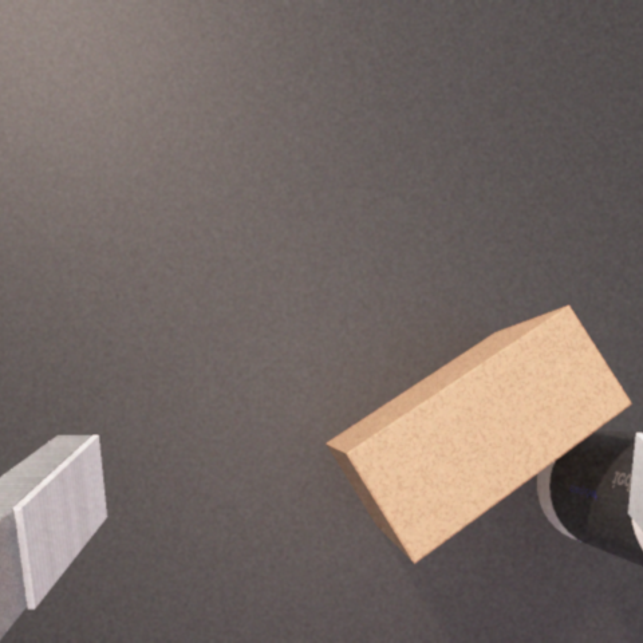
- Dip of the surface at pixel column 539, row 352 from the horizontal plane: 0°
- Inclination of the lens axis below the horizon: 80°
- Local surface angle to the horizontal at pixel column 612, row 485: 90°
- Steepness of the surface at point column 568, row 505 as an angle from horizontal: 90°
